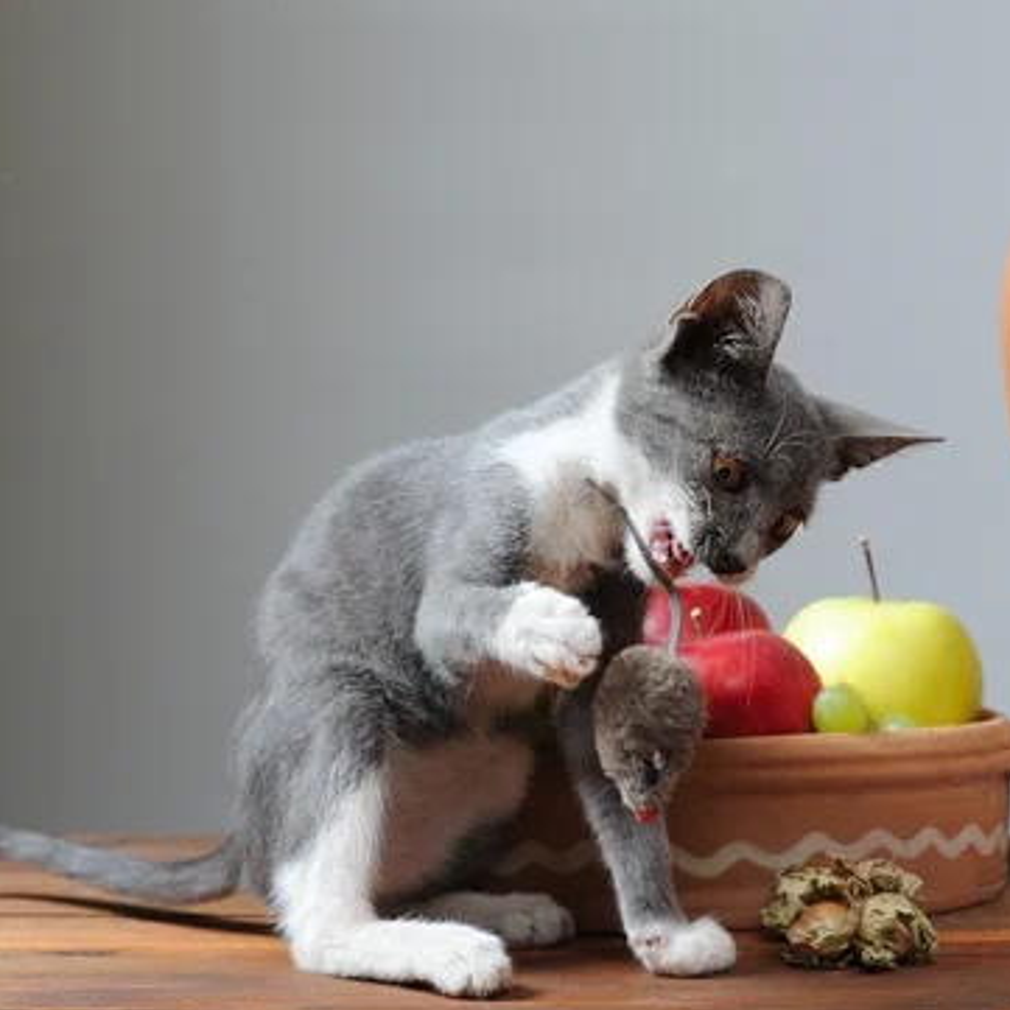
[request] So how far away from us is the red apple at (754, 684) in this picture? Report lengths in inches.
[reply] Maybe 45 inches.
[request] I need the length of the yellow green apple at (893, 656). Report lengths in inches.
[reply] Around 3 inches long.
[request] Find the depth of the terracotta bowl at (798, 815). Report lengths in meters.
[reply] 1.13 meters from the camera.
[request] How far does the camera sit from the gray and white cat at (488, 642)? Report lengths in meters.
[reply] 1.05 meters from the camera.
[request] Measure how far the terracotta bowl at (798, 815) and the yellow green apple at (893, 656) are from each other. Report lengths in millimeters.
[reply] The distance is about 85 millimeters.
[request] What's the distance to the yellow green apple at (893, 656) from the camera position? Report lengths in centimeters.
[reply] I'd say 118 centimeters.
